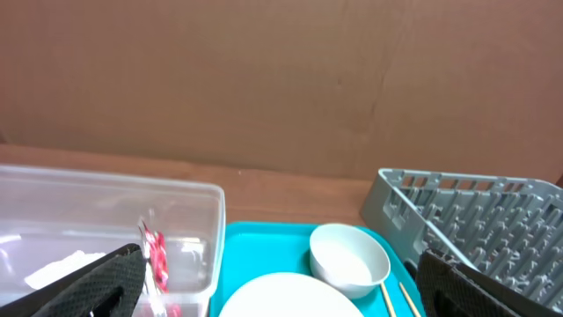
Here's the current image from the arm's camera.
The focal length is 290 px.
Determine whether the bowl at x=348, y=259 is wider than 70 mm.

Yep

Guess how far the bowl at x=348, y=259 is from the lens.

0.461 m

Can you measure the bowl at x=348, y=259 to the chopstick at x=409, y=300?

0.102 m

